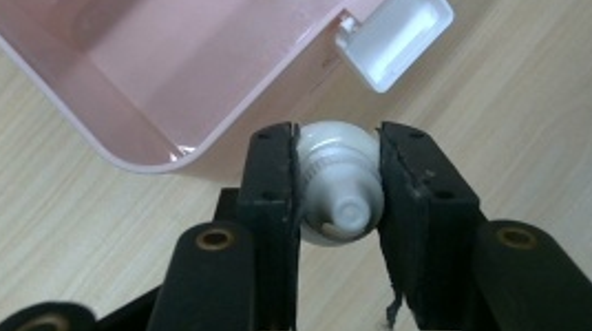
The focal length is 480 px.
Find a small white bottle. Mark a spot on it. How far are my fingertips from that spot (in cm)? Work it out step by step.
Where the fingertips would meet: at (338, 160), depth ≈ 11.4 cm
Small white bottle: at (334, 184), depth ≈ 8.7 cm
Forward = object depth − fingertip depth = 8.7 − 11.4 = -2.7 cm
Right of the fingertips ≈ -0.3 cm
Down from the fingertips ≈ 0.3 cm
Straight-line distance = √(forward² + right² + down²) = √((-2.7)² + (-0.3)² + 0.3²) = 2.7 cm
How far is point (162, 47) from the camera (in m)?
0.297
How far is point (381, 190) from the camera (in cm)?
9.1
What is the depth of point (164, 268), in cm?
27.7
